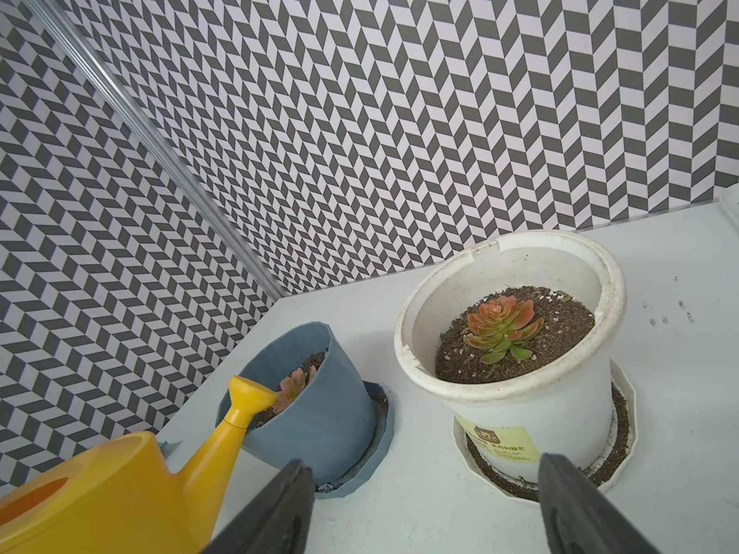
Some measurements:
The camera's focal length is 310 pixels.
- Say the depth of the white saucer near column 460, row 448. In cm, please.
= 28.4
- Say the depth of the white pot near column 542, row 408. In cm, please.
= 17.3
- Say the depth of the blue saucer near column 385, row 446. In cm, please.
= 34.0
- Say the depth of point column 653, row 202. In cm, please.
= 39.9
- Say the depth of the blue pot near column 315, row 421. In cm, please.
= 29.3
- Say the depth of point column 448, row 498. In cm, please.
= 27.2
